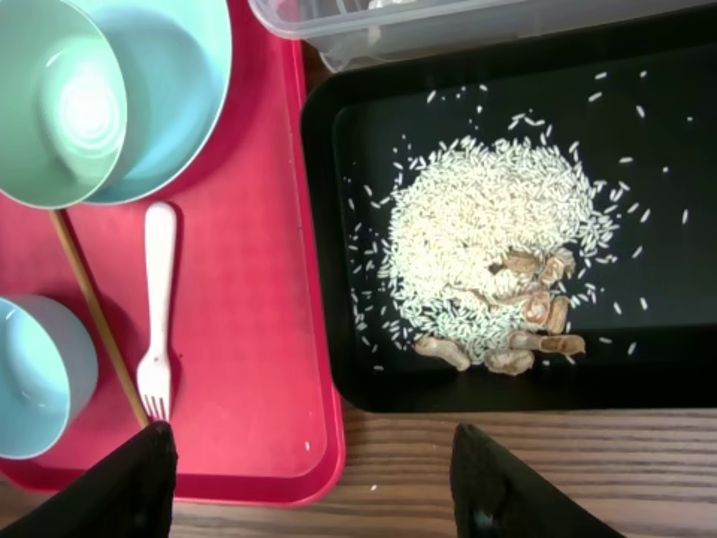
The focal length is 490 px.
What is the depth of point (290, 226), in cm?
30.6
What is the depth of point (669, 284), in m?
0.262
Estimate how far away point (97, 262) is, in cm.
34.5
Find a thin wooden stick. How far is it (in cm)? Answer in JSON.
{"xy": [96, 307], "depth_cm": 34.9}
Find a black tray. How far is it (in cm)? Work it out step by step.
Pixel: (710, 274)
Edge pixels: (547, 38), (553, 408)
Span in the image = sqrt((553 - 547)^2 + (408 - 38)^2) = 370 px
Actual span ≈ 18.8 cm
Depth = focal length * actual span / span in the image = 490 * 18.8 / 370 = 24.9 cm
